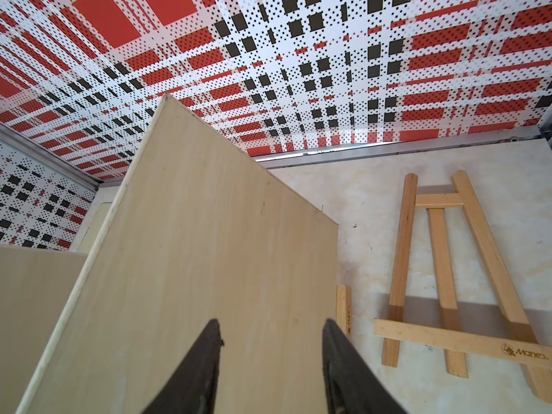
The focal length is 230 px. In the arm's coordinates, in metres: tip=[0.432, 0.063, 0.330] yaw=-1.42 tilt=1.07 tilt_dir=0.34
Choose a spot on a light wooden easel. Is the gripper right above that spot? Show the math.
Light wooden easel: pixel (539, 358)
Spot straight below the gripper: (339, 358)
Error right in the picture: about 0.211 m
Error up in the picture: about -0.002 m
Picture right, in the arm's axes = (cos(yaw), sin(yaw)) = (cos(-1.42), sin(-1.42)) = (0.150, -0.989)
Picture up, in the arm's axes = (-sin(yaw), cos(yaw)) = (0.989, 0.150)
Move = error right * picture right + error up * picture up = 0.211 * (0.150, -0.989) + (-0.002) * (0.989, 0.150) = (0.030, -0.209) m
Goal = tip + move = (0.432, 0.063) + (0.030, -0.209) = (0.462, -0.146) m
Distance to move = sqrt(0.030^2 + (-0.209)^2) = 0.211 m
Lined up (within 0.02 m)? 0.211 >= 0.02, so no
